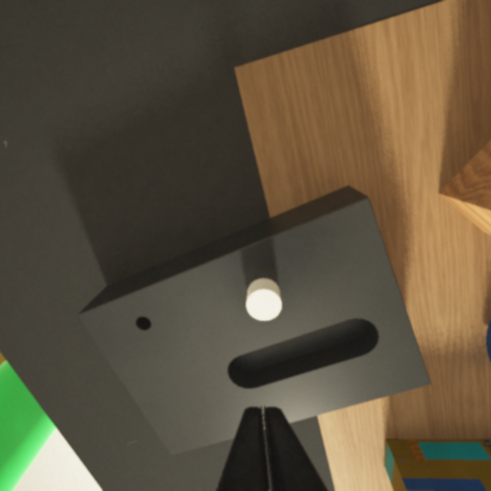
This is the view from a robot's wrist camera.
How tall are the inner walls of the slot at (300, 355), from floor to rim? 0.014 m
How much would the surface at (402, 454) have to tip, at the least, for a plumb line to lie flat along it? 0°
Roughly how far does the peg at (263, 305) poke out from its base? 0.012 m
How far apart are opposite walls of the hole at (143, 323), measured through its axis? 0.008 m
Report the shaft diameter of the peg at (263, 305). 0.015 m
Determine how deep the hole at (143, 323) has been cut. 0.008 m
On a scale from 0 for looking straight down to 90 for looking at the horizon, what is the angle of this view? 19°
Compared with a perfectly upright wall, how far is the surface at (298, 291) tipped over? 90°
